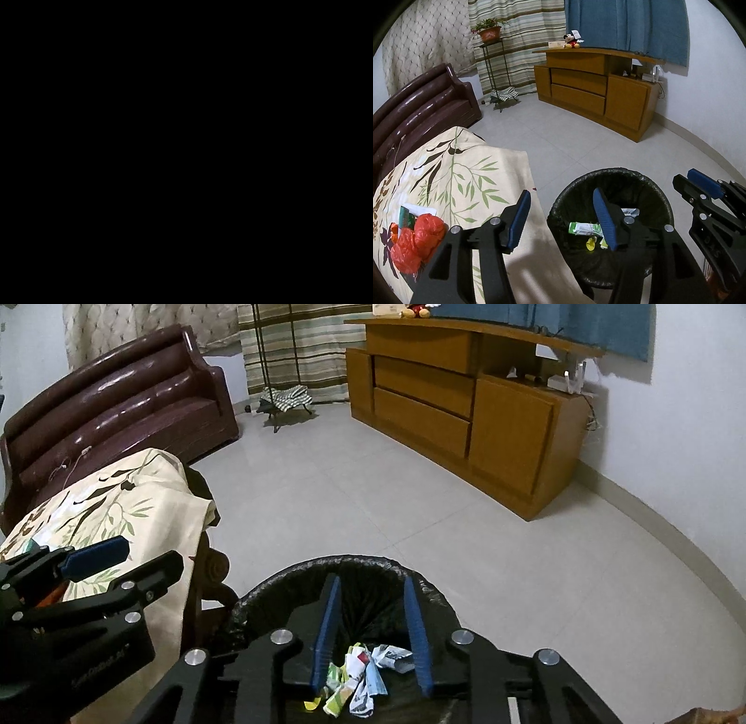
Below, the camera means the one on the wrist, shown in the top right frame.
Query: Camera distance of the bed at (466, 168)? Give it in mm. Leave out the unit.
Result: 189
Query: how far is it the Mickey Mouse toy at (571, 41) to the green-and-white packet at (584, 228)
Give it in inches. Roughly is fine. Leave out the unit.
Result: 60
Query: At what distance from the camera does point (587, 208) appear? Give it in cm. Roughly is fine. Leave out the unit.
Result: 33
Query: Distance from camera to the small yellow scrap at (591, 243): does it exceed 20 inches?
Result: no
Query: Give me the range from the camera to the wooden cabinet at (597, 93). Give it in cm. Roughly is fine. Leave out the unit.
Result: 110
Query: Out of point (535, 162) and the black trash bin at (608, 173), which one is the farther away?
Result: point (535, 162)
